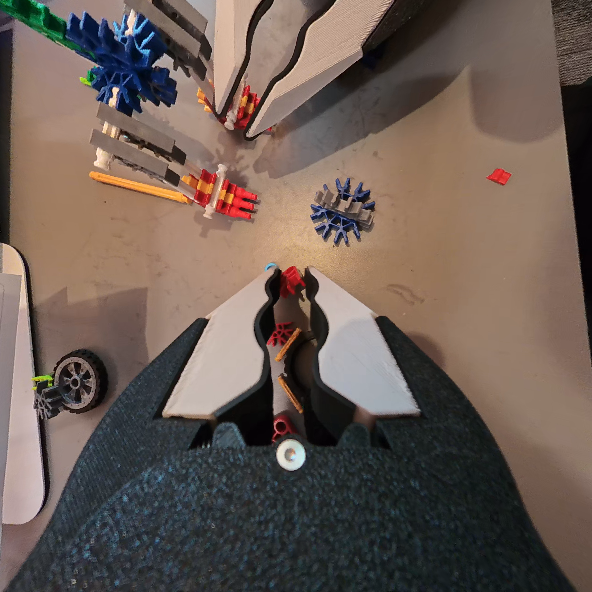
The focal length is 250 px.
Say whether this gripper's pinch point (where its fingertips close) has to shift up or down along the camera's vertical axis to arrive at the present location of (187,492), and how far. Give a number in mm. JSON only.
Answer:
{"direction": "down", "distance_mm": 52}

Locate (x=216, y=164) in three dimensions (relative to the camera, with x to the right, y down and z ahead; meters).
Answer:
(-0.055, -0.091, 0.172)

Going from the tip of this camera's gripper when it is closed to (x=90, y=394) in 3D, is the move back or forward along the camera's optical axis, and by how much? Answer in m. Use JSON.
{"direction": "forward", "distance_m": 0.029}

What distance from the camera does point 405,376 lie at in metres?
0.072

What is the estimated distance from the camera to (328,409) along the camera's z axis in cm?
7.2

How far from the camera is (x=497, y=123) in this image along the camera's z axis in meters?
0.137

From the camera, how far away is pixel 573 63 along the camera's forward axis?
740mm

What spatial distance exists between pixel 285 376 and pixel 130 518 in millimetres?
118

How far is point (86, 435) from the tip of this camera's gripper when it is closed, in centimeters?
20.5

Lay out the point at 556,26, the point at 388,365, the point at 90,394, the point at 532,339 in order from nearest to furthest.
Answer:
the point at 388,365 < the point at 532,339 < the point at 90,394 < the point at 556,26

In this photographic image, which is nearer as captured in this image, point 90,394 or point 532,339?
point 532,339

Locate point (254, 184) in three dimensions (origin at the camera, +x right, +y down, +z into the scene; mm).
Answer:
(-28, -74, 166)

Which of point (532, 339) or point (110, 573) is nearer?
point (110, 573)

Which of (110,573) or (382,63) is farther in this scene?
(382,63)

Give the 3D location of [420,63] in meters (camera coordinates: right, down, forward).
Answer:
(0.073, -0.137, 0.146)

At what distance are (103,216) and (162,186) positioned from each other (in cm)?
5.5

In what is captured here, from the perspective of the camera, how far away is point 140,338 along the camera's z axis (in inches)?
7.15

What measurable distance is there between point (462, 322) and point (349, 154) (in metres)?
0.120

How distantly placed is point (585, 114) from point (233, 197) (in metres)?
0.220

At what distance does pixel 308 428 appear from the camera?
0.155 metres

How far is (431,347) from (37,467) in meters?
0.302

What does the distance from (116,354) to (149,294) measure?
0.052 metres

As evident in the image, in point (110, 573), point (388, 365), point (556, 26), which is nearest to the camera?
point (110, 573)

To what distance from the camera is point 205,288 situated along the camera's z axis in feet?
0.564

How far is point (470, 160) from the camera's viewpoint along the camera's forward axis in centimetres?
14.0

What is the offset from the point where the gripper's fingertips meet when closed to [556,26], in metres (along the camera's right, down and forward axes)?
(0.787, -0.801, 0.600)

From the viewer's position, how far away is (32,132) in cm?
20.5
